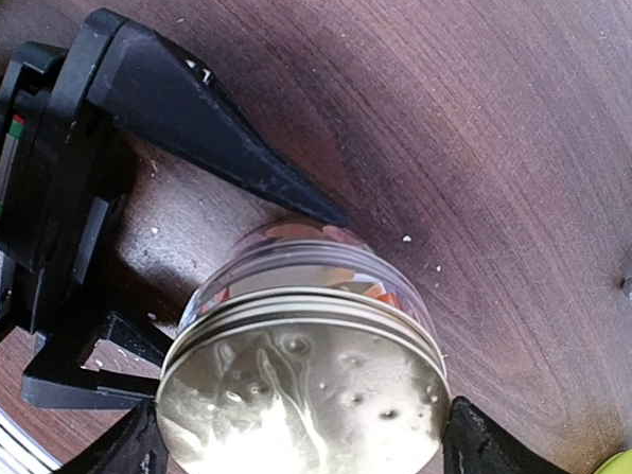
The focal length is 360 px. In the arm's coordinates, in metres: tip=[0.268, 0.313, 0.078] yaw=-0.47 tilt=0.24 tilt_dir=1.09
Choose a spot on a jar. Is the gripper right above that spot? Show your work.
Jar: pixel (303, 376)
Going straight down, the gripper lands at: (303, 423)
Offset right in the picture ≈ 0.000 m
Offset up in the picture ≈ 0.022 m
Picture right, in the arm's axes = (cos(yaw), sin(yaw)) = (cos(-0.47), sin(-0.47)) = (0.892, -0.453)
Picture up, in the arm's axes = (-sin(yaw), cos(yaw)) = (0.453, 0.892)
Move = offset right × picture right + offset up × picture up = 0.000 × (0.892, -0.453) + 0.022 × (0.453, 0.892) = (0.010, 0.020) m
New position = tip + move = (0.268, 0.313) + (0.010, 0.020) = (0.278, 0.333) m
Distance to move = √(0.010² + 0.020²) = 0.022 m
Lined up (within 0.02 m)? 0.022 ≥ 0.02, so no
